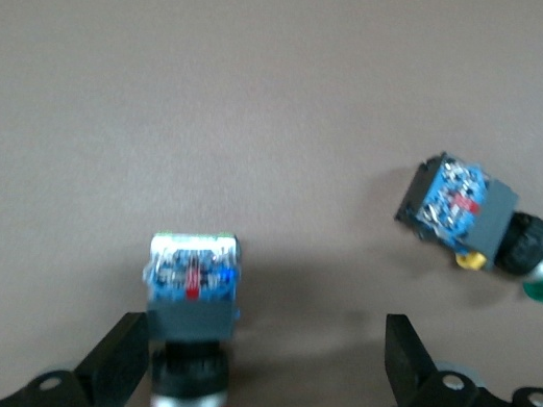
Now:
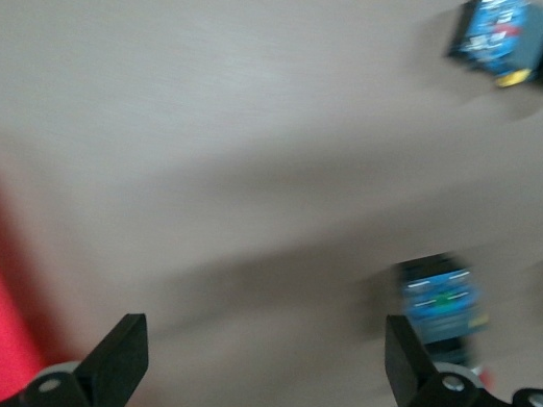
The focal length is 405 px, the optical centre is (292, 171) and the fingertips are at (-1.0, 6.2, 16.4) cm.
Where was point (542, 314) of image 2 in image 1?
out of view
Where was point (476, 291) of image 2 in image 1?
out of view
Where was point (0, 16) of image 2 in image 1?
out of view
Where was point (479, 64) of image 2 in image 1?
[434, 235]
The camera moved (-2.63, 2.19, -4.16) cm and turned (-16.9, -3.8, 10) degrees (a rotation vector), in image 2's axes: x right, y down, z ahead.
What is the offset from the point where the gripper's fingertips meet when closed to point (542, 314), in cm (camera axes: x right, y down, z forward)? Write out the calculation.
In image 1: out of view, so can't triangulate
Depth ≈ 25.3 cm
Right of the camera ≈ 15.8 cm
Down from the camera ≈ 9.1 cm
Offset = (right, down, depth) - fingertips = (15.8, 9.1, 25.3) - (-1.0, 6.2, 16.4) = (16.8, 2.9, 8.9) cm
Between the fingers? no
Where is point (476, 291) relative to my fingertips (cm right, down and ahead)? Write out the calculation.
In image 1: out of view, so can't triangulate
Depth ≈ 24.8 cm
Right of the camera ≈ 11.4 cm
Down from the camera ≈ 7.5 cm
Offset = (right, down, depth) - fingertips = (11.4, 7.5, 24.8) - (-1.0, 6.2, 16.4) = (12.4, 1.3, 8.4) cm
Between the fingers? no
